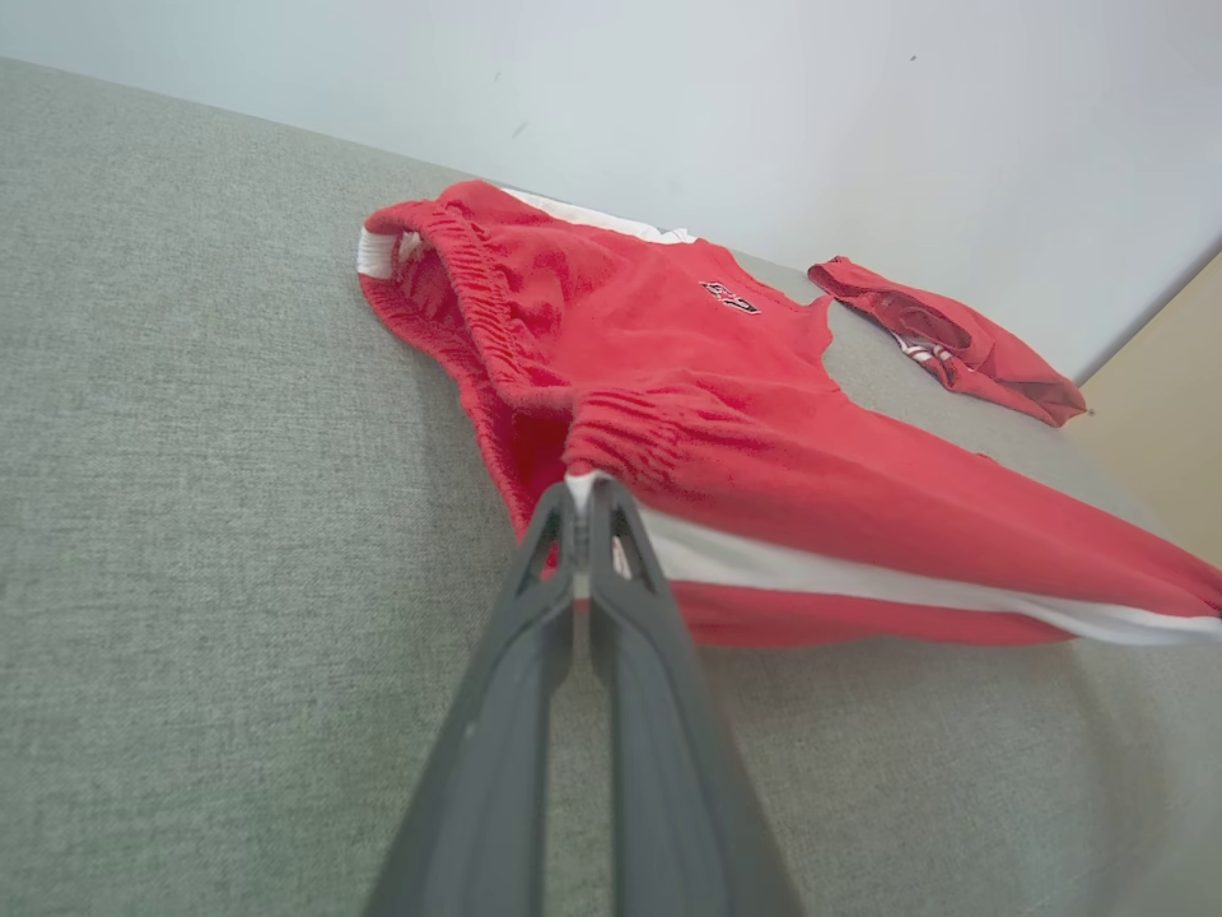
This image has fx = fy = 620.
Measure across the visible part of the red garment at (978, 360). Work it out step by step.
Physical size ≈ 25.4 cm
Endpoints: (824, 263), (1070, 418)
Size in the image = √((1070 - 824)² + (418 - 263)²) = 291 px
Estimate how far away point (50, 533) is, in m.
0.141
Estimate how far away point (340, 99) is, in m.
0.506
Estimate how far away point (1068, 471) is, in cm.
47.5
